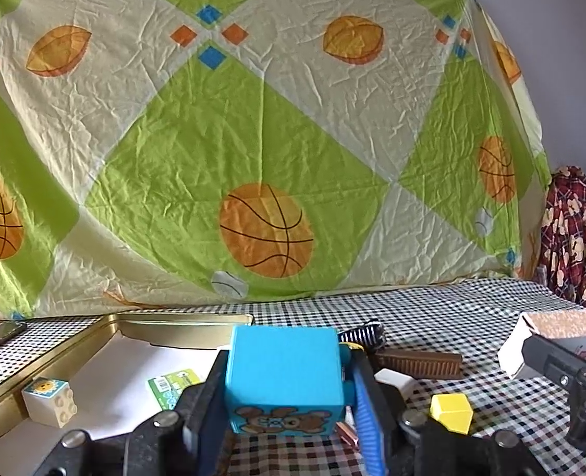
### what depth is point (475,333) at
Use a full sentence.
The distance between the camera and point (475,333) comes out to 0.375 metres.

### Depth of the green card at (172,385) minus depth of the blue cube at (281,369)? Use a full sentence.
The green card at (172,385) sits deeper in the scene than the blue cube at (281,369), by 0.131 metres.

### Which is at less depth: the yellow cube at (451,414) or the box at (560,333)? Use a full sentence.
Of the yellow cube at (451,414) and the box at (560,333), the shallower in depth is the box.

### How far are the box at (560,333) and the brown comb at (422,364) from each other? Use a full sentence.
The real-world distance between the box at (560,333) and the brown comb at (422,364) is approximately 0.170 metres.

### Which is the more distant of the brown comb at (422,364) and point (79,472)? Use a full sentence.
Comparing the brown comb at (422,364) with point (79,472), the object at greater depth is the brown comb at (422,364).

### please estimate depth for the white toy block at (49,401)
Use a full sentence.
The white toy block at (49,401) appears at a camera distance of 0.173 metres.

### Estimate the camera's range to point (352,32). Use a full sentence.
The distance between the lens and point (352,32) is 0.530 metres.

